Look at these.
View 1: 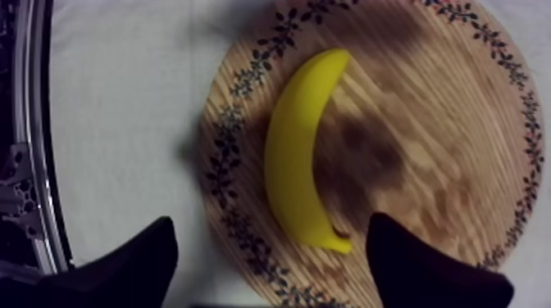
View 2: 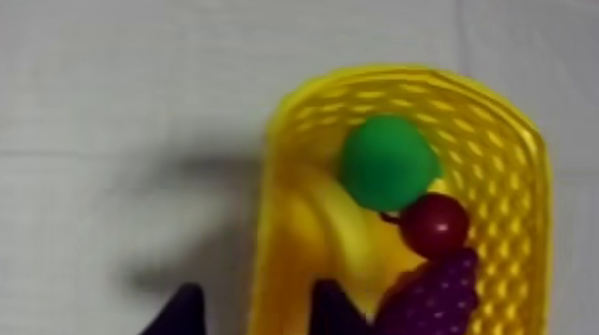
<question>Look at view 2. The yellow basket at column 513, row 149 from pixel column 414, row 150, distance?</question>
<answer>about 6.6 cm</answer>
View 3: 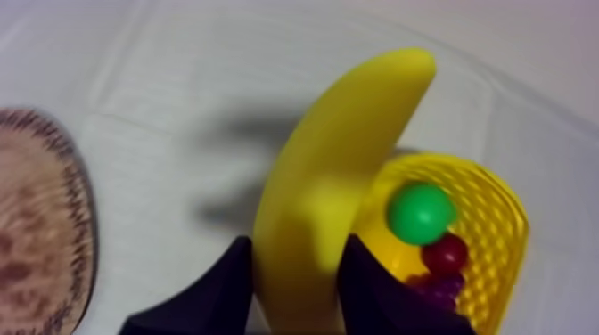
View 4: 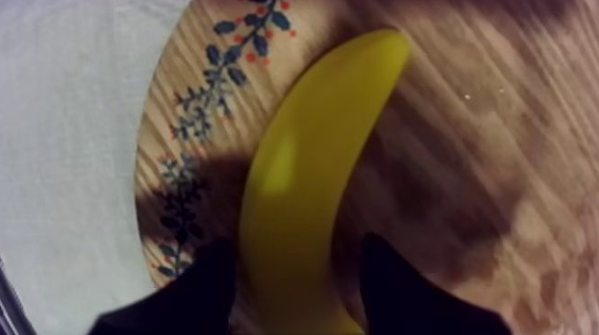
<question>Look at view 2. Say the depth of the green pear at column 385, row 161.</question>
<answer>about 31.4 cm</answer>
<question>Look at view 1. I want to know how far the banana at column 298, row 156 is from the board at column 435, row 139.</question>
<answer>about 11.5 cm</answer>
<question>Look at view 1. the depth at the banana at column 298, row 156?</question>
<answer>about 20.2 cm</answer>
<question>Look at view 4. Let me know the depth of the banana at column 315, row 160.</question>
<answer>about 10.4 cm</answer>
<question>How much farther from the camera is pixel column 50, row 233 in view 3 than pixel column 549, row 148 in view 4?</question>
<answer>18.3 cm</answer>
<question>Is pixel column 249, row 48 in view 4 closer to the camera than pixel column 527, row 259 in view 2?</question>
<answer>yes</answer>
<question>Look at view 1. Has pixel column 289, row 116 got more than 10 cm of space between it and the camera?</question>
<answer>yes</answer>
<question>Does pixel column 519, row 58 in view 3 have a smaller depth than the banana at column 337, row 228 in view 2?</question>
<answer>no</answer>
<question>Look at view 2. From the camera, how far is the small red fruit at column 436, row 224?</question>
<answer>about 32.5 cm</answer>
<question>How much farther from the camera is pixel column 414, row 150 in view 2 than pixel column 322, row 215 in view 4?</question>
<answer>20.6 cm</answer>
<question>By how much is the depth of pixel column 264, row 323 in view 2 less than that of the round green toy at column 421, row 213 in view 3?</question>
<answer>4.6 cm</answer>
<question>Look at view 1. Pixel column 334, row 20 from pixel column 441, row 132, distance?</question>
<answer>about 11.9 cm</answer>
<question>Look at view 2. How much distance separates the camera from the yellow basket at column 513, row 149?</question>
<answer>about 30.4 cm</answer>
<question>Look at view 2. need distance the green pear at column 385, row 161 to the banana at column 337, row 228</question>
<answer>about 5.5 cm</answer>
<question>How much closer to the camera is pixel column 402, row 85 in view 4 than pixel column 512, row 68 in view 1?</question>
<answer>9.8 cm</answer>
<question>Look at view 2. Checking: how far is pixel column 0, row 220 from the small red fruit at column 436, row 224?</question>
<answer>about 31.4 cm</answer>
